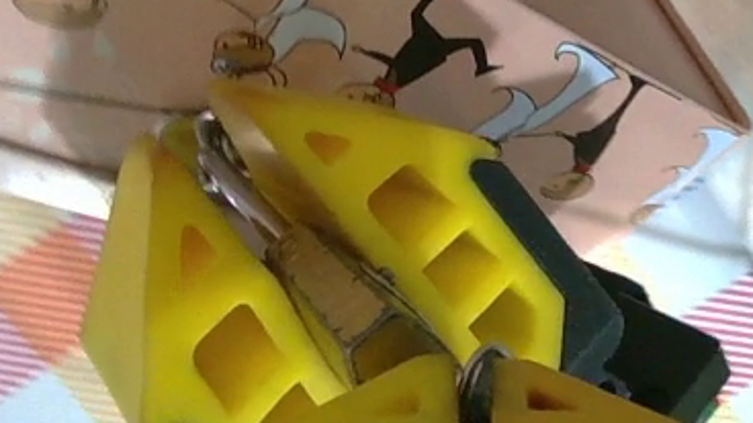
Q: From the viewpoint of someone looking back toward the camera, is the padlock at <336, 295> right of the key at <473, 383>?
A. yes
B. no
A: A
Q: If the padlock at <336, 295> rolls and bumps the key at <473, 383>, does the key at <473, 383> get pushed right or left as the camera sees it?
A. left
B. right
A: B
